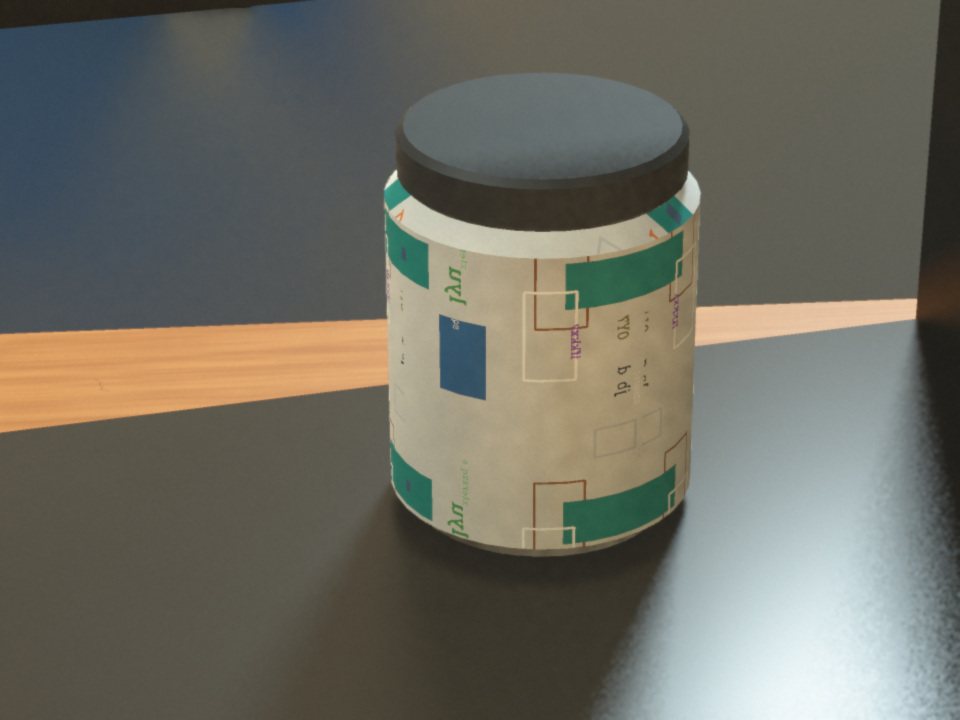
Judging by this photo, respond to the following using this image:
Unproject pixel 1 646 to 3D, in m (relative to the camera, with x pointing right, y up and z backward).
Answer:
(-0.126, -0.075, -0.700)

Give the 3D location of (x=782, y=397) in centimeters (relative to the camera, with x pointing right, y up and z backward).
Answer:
(9.3, -1.2, -82.1)

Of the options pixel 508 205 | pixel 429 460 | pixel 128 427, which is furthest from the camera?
pixel 128 427

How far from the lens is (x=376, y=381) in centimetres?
86.2

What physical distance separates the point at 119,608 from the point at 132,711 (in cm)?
4.9

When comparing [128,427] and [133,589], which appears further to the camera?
[128,427]

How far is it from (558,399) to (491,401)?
18mm

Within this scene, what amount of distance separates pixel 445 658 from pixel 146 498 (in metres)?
0.120

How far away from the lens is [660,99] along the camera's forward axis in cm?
73.4

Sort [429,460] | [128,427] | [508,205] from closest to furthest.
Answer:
[508,205] → [429,460] → [128,427]

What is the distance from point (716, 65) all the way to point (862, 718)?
2.583m

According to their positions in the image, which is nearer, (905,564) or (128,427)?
(905,564)

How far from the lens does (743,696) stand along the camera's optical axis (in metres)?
0.678

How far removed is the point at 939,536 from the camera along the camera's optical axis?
0.747 meters

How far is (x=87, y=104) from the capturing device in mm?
3106

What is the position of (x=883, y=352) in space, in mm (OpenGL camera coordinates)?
(128, 2, -848)

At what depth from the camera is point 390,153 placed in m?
2.971

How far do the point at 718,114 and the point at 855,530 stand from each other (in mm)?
2347

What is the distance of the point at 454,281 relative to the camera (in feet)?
2.301

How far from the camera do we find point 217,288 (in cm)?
266.6

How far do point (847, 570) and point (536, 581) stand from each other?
3.37 inches

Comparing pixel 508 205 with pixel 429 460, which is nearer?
pixel 508 205

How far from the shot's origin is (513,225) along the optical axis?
0.691m
